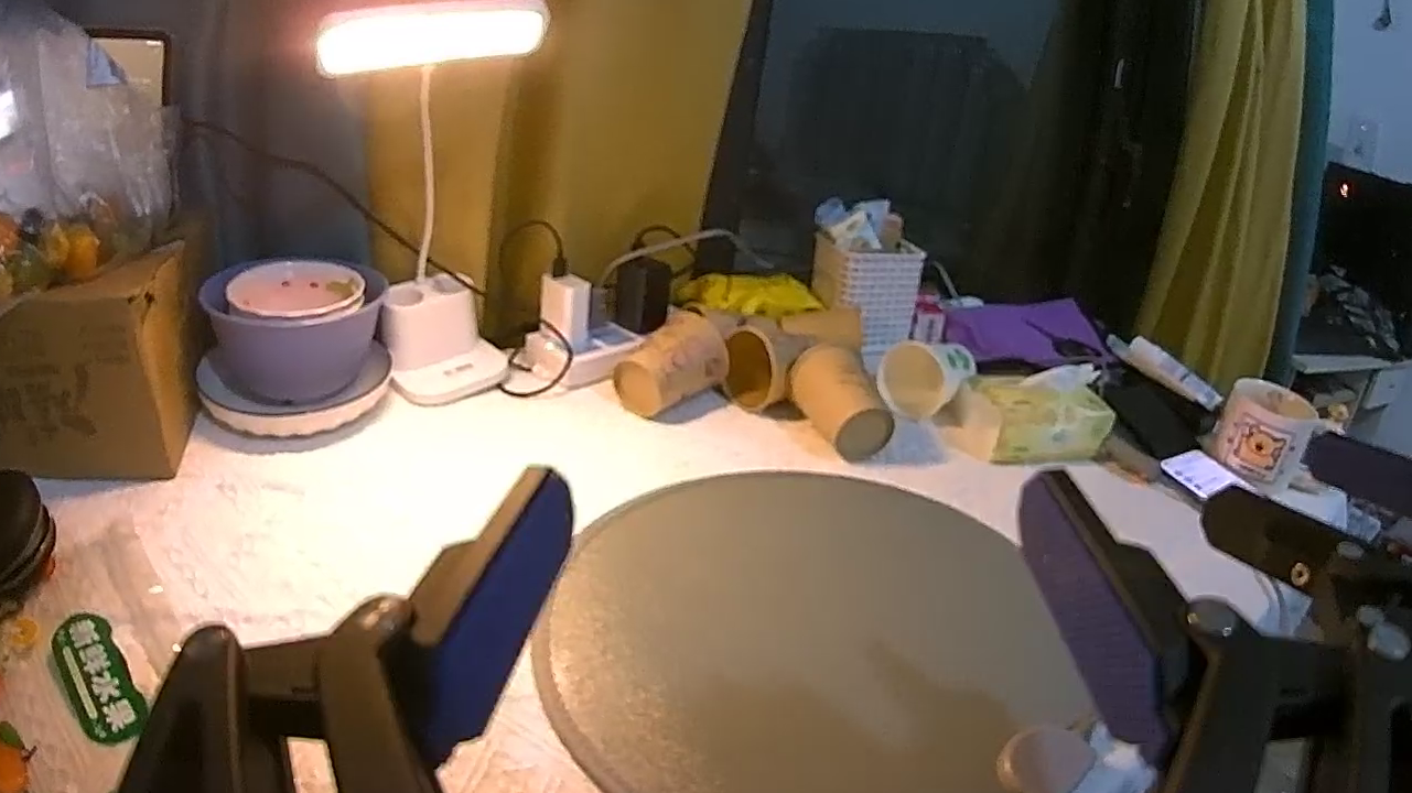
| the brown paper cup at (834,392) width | 5.9 cm |
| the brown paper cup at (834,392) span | 10.6 cm |
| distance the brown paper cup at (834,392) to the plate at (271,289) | 48.2 cm |
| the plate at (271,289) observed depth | 43.8 cm |
